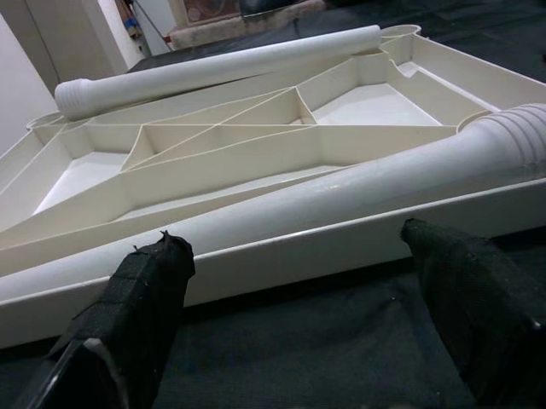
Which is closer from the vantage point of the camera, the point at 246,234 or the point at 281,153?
the point at 246,234

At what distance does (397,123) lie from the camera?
303 millimetres

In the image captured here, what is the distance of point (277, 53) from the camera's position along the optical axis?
1.254ft

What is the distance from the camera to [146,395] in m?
0.071

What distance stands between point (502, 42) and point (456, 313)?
1.525 feet

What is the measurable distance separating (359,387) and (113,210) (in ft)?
0.708

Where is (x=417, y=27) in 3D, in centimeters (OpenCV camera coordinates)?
(17.0, -21.0, 41.3)

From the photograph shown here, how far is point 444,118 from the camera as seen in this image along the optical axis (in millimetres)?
282

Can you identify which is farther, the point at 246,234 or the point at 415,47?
the point at 415,47

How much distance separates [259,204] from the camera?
6.34 inches

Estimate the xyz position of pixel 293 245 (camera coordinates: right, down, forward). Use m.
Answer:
(0.008, 0.019, 0.152)

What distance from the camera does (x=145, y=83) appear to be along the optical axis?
399 millimetres

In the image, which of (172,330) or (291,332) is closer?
(172,330)

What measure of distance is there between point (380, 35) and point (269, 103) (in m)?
0.151

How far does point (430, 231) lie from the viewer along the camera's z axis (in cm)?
8.9

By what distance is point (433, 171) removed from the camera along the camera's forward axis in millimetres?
152

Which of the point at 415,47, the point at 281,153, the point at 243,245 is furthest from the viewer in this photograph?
the point at 415,47

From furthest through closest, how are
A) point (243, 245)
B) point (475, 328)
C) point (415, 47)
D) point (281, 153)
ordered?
point (415, 47)
point (281, 153)
point (243, 245)
point (475, 328)

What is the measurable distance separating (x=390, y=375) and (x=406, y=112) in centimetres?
24.5

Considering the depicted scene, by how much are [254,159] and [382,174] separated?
0.408 feet

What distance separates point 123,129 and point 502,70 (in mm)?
353

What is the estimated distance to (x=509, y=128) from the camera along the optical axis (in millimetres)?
153

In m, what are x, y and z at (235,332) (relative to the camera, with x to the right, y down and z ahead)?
(-0.019, 0.064, 0.171)
